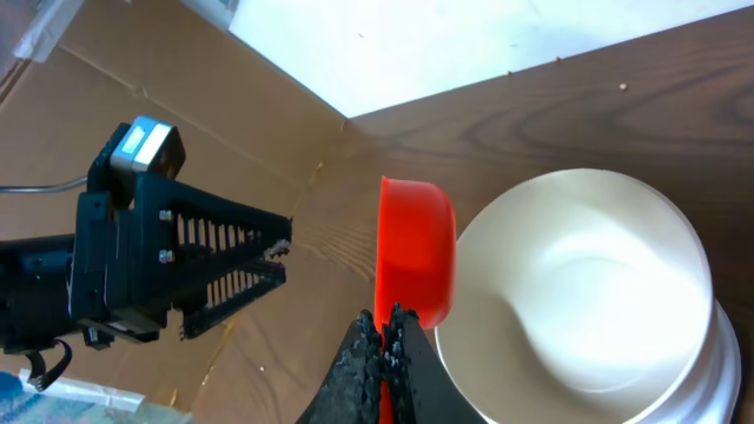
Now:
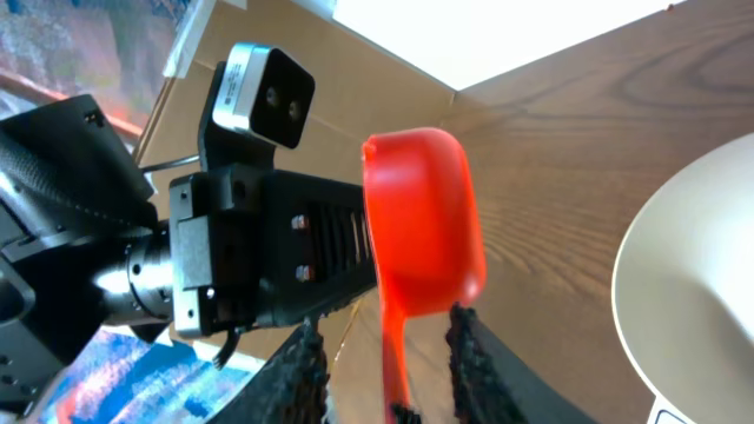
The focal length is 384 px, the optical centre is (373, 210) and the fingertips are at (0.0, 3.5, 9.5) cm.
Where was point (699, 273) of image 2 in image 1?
[502, 290]
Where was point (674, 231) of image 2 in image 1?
[485, 250]
